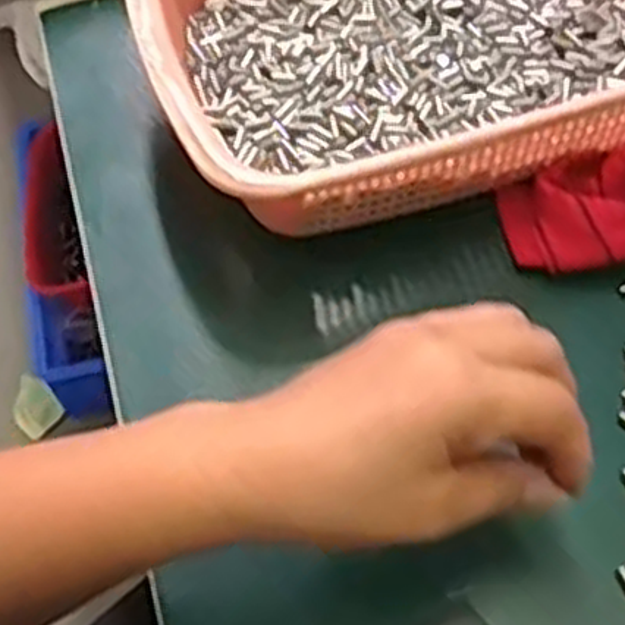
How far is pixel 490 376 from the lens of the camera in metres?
0.35

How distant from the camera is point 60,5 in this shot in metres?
0.63

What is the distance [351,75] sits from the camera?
0.53 meters

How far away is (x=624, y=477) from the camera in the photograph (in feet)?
1.44

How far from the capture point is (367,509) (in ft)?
1.14

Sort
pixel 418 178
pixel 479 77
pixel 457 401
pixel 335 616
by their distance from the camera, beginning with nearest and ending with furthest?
1. pixel 457 401
2. pixel 335 616
3. pixel 418 178
4. pixel 479 77

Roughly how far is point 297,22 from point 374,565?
297 millimetres

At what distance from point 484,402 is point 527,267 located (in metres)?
0.17

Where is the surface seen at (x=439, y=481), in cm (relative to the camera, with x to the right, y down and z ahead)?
(4.3, 5.7, 35.2)

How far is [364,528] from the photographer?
348 mm

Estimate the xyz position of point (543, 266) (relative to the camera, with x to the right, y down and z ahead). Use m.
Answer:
(0.110, -0.022, 0.495)

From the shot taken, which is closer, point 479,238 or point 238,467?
point 238,467

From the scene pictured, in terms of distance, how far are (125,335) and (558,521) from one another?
0.22m

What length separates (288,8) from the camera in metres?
0.57

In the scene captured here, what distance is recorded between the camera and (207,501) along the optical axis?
0.35 m

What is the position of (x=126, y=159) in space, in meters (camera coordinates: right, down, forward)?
(-0.098, -0.081, 0.558)

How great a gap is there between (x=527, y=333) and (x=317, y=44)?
0.24m

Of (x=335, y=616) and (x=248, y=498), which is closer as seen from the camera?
(x=248, y=498)

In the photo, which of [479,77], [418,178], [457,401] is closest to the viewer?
[457,401]

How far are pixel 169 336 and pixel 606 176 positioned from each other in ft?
0.75

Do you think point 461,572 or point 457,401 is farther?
point 461,572

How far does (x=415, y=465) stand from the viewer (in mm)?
345

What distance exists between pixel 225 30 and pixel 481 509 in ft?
1.01
